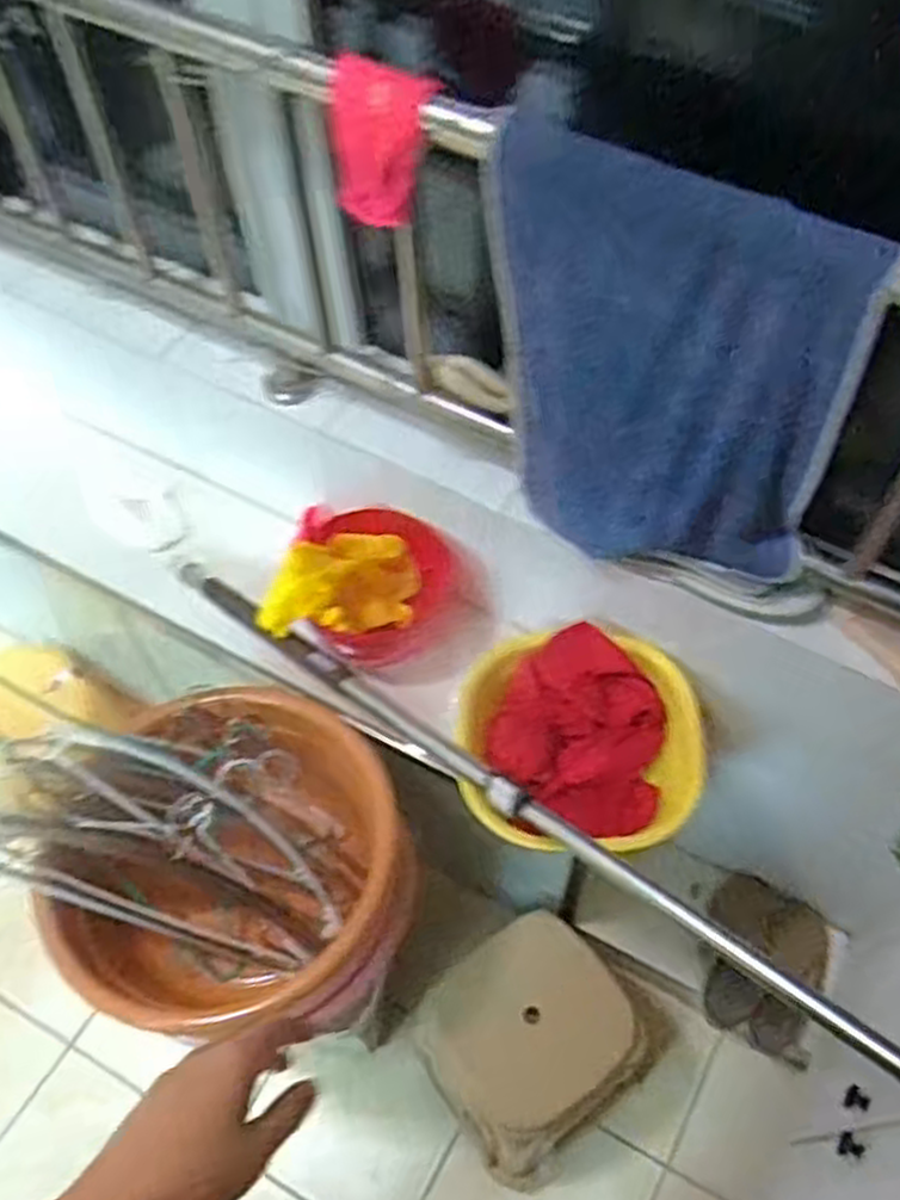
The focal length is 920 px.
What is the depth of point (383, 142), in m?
0.757
